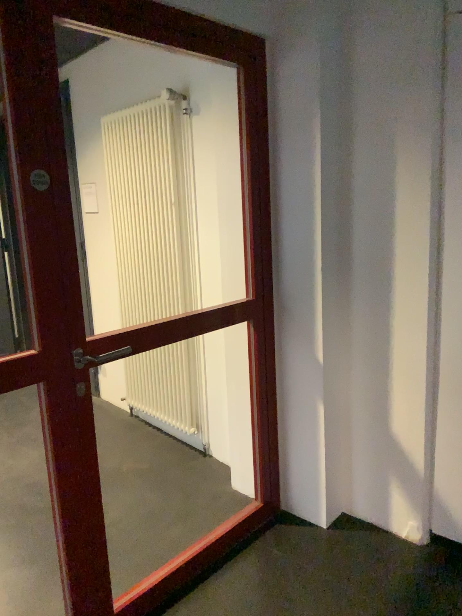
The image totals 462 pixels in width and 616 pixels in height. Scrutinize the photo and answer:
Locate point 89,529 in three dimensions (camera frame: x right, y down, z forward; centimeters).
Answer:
(-47, 75, 169)

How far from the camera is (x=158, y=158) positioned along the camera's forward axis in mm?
2898

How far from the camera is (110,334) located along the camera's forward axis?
175cm

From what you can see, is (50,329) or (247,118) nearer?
(50,329)

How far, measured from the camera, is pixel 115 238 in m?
3.47

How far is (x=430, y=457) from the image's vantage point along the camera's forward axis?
7.07 ft

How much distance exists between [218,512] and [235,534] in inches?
11.9

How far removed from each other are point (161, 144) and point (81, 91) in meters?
1.30

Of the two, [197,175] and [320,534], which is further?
[197,175]

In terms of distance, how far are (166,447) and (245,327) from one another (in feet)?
4.31

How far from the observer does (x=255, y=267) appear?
234 centimetres

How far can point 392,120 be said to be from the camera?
2.02 meters

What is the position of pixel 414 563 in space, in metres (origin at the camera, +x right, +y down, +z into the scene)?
(0.76, 1.08, 2.12)

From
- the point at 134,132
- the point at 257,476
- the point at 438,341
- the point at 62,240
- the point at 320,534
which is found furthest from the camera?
the point at 134,132

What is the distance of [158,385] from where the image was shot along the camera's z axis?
3.30 metres

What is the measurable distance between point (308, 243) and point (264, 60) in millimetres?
799

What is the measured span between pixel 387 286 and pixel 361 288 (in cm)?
13

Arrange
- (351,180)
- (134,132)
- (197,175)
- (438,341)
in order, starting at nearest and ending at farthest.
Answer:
(438,341) < (351,180) < (197,175) < (134,132)

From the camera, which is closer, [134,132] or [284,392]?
[284,392]

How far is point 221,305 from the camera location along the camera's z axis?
233 centimetres

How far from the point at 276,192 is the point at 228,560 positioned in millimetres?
1606

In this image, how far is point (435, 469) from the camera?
7.09 ft

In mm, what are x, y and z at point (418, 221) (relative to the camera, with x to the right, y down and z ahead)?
(742, -314, 2008)
